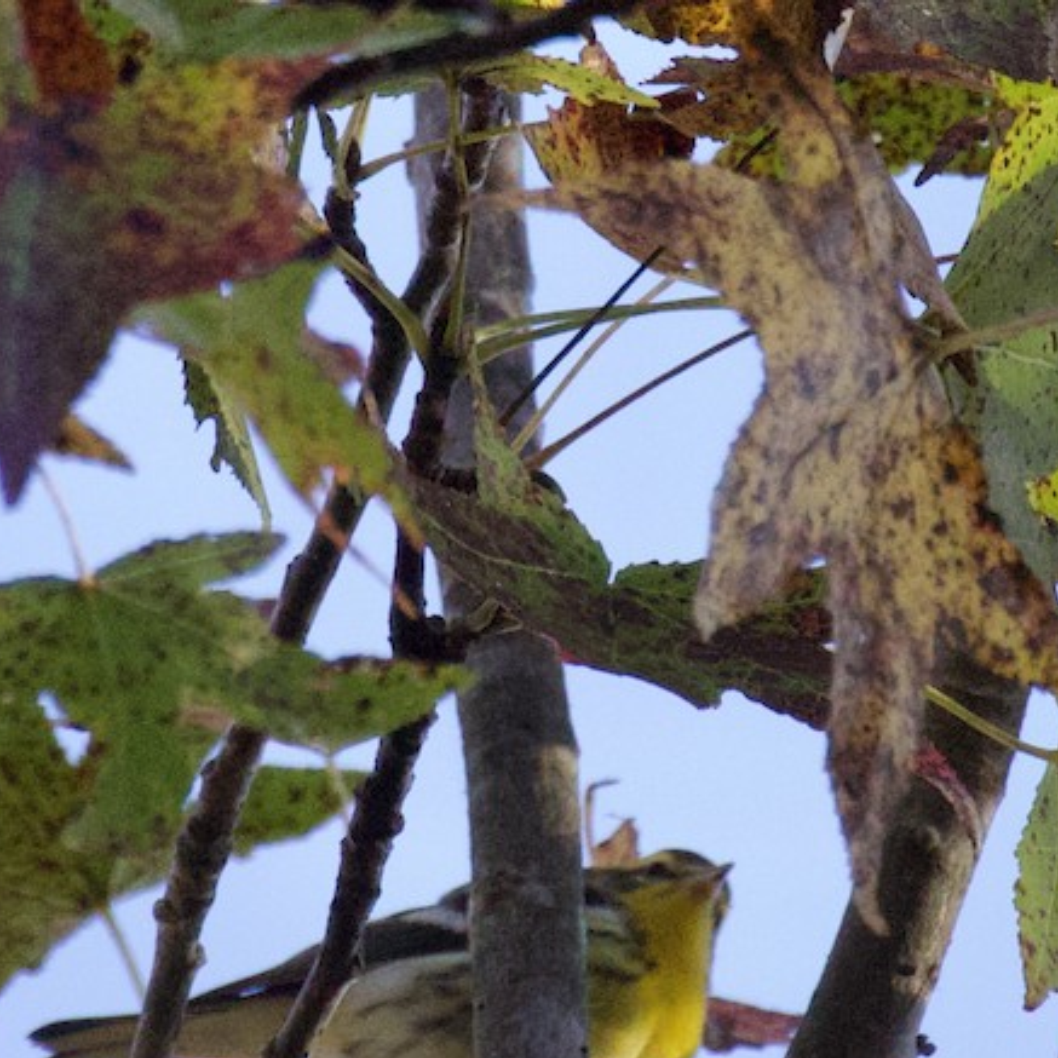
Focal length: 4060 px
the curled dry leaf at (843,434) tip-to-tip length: 12 cm
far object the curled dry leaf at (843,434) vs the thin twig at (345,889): the thin twig
